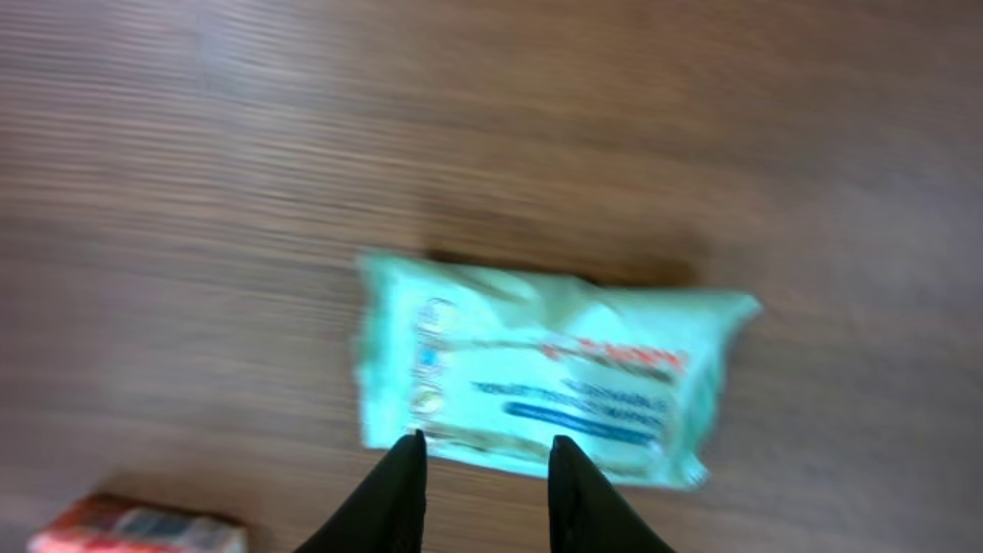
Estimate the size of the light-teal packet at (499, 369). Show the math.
True size ≈ 11.8 cm
Endpoints: (362, 354), (718, 393)
Apparent size = √((718 − 362)² + (393 − 354)²) = 358 px
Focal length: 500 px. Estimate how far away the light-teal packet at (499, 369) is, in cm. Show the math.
Depth = focal length × true size ÷ apparent size = 500 × 11.8 ÷ 358 = 16.5 cm
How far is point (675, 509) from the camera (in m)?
0.204
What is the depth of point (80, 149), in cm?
17.4
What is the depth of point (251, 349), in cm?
19.4
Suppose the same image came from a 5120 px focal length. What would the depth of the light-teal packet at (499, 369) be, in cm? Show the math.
Depth = focal length × true size ÷ apparent size = 5120 × 11.8 ÷ 358 = 168.8 cm
